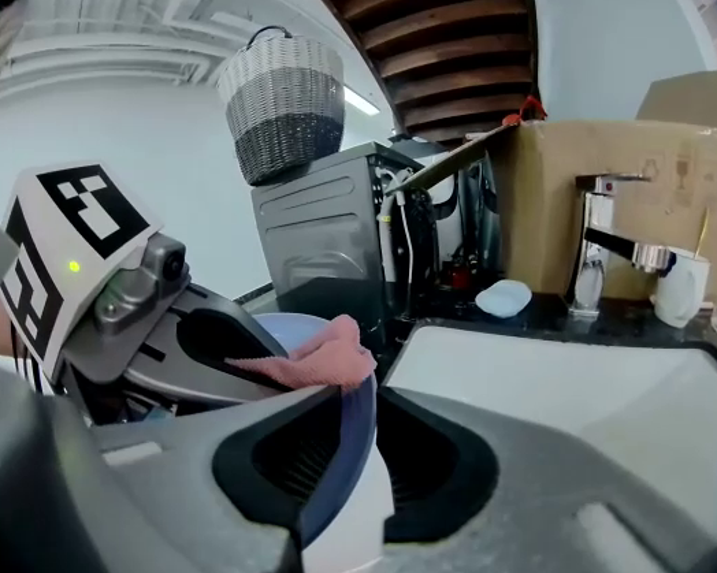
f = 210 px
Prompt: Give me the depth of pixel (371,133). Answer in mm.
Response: Approximately 2716 millimetres.

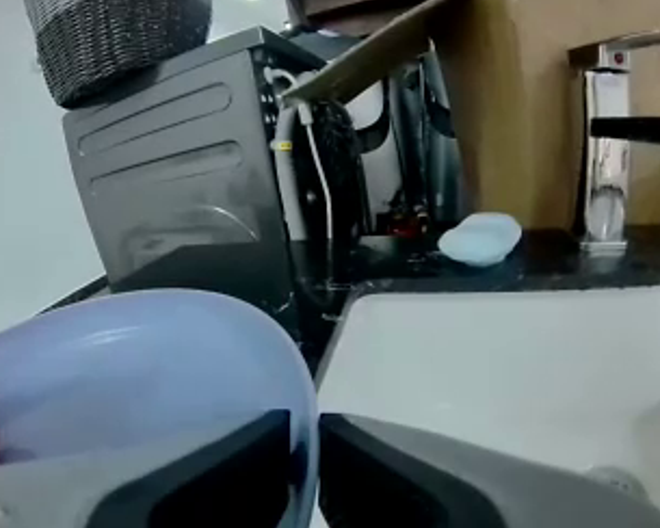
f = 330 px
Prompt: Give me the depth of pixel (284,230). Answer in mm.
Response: Approximately 532 millimetres.

